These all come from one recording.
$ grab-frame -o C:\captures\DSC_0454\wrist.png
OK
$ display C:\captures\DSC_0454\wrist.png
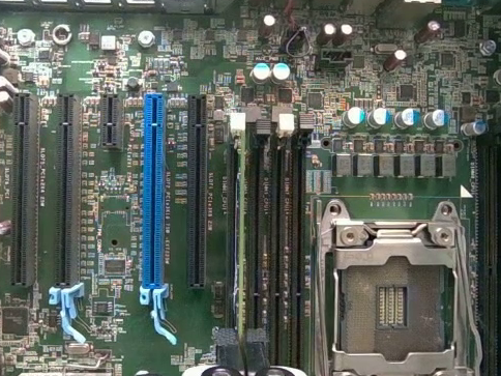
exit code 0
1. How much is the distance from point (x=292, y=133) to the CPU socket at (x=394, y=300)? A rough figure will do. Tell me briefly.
Close to 10 cm.
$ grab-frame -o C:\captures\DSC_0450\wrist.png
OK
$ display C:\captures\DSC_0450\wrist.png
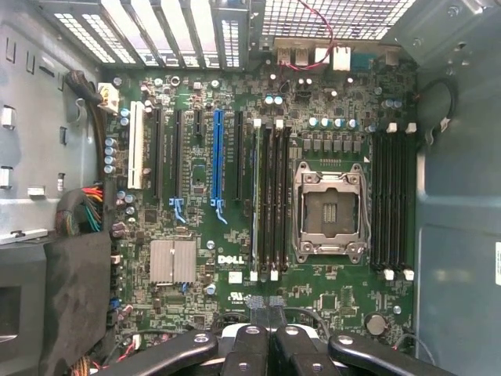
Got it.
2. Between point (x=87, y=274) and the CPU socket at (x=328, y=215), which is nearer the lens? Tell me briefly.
Going with point (x=87, y=274).
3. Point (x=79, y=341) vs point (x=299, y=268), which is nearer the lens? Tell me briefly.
The nearer one is point (x=79, y=341).
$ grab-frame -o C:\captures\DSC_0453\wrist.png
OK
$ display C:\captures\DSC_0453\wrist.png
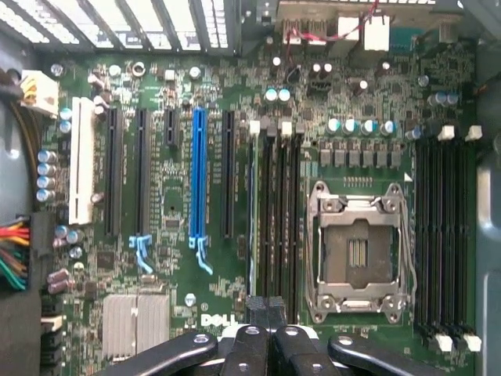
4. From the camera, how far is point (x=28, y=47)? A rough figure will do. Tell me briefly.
Somewhere near 22 cm.
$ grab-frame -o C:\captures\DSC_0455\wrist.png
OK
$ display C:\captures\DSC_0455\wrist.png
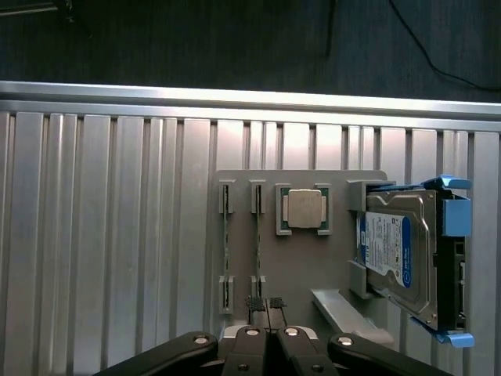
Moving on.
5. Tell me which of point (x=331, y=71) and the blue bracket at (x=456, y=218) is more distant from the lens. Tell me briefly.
It would be point (x=331, y=71).
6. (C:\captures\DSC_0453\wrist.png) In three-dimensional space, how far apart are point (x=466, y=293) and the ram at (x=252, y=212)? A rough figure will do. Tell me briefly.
My estimate is 17 cm.
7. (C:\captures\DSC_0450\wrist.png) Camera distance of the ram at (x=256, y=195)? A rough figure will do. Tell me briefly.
Estimated at 32 cm.
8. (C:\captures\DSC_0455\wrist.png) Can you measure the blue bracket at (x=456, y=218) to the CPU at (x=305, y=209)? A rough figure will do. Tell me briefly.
That's roughly 16 cm.
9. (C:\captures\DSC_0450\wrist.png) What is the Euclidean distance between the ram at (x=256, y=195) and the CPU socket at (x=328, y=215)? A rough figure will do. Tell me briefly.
Somewhere around 8 cm.
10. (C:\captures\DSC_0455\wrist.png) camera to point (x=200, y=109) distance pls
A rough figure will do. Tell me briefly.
Somewhere near 37 cm.
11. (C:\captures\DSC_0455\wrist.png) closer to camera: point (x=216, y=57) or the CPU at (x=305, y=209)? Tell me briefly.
the CPU at (x=305, y=209)
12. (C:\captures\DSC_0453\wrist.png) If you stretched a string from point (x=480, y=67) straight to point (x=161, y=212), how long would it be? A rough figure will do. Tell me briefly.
That's roughly 26 cm.
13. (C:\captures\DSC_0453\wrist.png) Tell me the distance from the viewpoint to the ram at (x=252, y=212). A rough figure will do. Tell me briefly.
Maybe 22 cm.
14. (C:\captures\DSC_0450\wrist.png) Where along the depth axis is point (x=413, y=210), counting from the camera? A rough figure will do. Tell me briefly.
About 33 cm from the camera.
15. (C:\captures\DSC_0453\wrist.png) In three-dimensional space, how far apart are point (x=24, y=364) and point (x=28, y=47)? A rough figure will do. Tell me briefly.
That's roughly 21 cm.
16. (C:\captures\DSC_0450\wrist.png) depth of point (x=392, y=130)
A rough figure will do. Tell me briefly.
31 cm.
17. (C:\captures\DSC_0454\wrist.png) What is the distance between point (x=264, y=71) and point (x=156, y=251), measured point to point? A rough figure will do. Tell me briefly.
The distance is about 10 cm.
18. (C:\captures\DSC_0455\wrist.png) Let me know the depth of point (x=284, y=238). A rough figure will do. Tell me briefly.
Depth: 36 cm.
